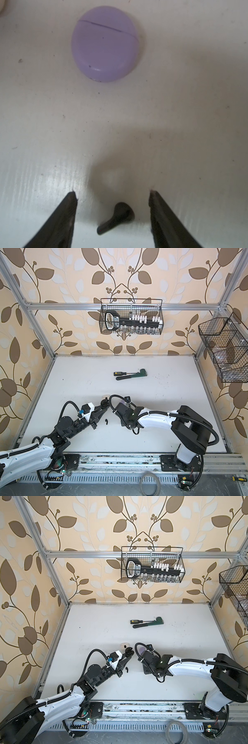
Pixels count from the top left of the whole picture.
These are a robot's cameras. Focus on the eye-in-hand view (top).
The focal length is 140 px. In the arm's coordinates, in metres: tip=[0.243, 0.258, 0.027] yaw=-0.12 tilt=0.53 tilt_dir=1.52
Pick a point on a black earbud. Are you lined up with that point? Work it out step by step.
Black earbud: at (116, 216)
Where the gripper would land: (112, 187)
Error right in the picture ≈ 0.003 m
Error up in the picture ≈ -0.018 m
Picture right, in the arm's axes = (cos(yaw), sin(yaw)) = (cos(-0.12), sin(-0.12)) = (0.993, -0.120)
Picture up, in the arm's axes = (-sin(yaw), cos(yaw)) = (0.120, 0.993)
Move = error right × picture right + error up × picture up = 0.003 × (0.993, -0.120) + (-0.018) × (0.120, 0.993) = (0.001, -0.018) m
Goal = tip + move = (0.243, 0.258) + (0.001, -0.018) = (0.244, 0.240) m
Length of the move = √(0.001² + (-0.018)²) = 0.018 m
Lined up (within 0.02 m)? 0.018 < 0.02, so yes
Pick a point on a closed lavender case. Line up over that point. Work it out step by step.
Closed lavender case: at (104, 43)
Where the gripper would land: (112, 187)
Error right in the picture ≈ -0.005 m
Error up in the picture ≈ 0.099 m
Picture right, in the arm's axes = (cos(yaw), sin(yaw)) = (cos(-0.12), sin(-0.12)) = (0.993, -0.120)
Picture up, in the arm's axes = (-sin(yaw), cos(yaw)) = (0.120, 0.993)
Move = error right × picture right + error up × picture up = -0.005 × (0.993, -0.120) + 0.099 × (0.120, 0.993) = (0.007, 0.099) m
Goal = tip + move = (0.243, 0.258) + (0.007, 0.099) = (0.250, 0.357) m
Length of the move = √(0.007² + 0.099²) = 0.099 m
Lined up already (within 0.02 m)? 0.099 ≥ 0.02, so no
